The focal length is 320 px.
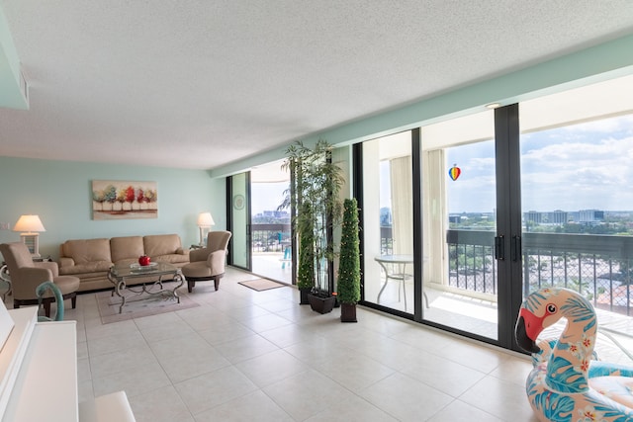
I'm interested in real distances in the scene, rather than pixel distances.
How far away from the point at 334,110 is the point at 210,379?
9.75 feet

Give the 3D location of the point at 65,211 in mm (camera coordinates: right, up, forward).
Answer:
(-5025, -20, 6445)

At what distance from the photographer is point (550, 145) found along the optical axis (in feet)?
9.59

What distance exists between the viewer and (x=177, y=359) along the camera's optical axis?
10.0 ft

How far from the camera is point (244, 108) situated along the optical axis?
3578mm

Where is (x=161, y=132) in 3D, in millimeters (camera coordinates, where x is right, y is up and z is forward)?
(-2181, 1101, 4531)

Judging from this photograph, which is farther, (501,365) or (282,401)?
(501,365)

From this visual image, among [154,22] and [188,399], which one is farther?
[188,399]

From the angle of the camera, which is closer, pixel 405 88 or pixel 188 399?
pixel 188 399

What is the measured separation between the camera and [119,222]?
7023 millimetres

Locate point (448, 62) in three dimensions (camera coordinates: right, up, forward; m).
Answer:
(1.04, 1.17, 2.53)

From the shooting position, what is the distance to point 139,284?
6.08 metres

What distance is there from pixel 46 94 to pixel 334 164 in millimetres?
3196

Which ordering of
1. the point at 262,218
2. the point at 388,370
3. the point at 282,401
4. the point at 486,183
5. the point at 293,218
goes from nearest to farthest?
the point at 282,401 < the point at 388,370 < the point at 486,183 < the point at 293,218 < the point at 262,218

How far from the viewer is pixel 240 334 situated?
3652 mm

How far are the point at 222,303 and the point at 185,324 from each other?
0.92 m

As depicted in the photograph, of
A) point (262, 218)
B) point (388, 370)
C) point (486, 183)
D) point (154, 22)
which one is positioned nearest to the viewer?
point (154, 22)

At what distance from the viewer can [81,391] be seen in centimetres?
250

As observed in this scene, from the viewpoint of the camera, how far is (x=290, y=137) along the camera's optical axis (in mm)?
5039

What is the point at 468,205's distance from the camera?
3443mm

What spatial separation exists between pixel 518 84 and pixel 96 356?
15.0 feet

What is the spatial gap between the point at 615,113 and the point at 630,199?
0.71 m

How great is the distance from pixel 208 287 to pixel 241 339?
2.86 meters
